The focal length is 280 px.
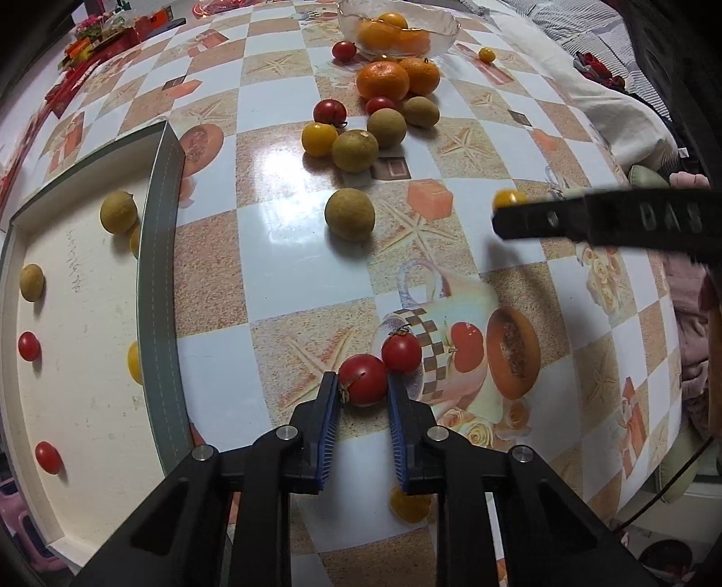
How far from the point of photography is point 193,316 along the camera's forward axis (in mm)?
125

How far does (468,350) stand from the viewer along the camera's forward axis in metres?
0.141

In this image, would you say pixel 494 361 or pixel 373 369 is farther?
pixel 494 361

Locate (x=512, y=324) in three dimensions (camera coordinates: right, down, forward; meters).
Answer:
(0.088, 0.010, 0.148)

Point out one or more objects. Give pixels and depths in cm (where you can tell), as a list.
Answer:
- red cherry tomato [364,384]: 11.1 cm
- yellow tomato [408,505]: 10.5 cm
- white tray [85,361]

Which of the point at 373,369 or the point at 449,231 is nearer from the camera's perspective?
the point at 373,369

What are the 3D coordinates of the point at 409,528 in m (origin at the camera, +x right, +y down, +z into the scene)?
(0.025, 0.121, 0.117)

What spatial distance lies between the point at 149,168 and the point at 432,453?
228 mm

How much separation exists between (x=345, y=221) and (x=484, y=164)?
0.414 ft

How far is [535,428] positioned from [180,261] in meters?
0.232

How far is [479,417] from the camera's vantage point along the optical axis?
0.135 m

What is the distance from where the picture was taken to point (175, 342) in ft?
0.394

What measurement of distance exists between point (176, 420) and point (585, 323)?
0.856 feet

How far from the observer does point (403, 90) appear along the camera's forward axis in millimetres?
152

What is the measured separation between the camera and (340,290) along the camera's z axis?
0.138m

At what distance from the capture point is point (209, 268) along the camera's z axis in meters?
0.131

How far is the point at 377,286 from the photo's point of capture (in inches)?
5.57

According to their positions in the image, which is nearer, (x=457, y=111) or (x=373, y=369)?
(x=373, y=369)
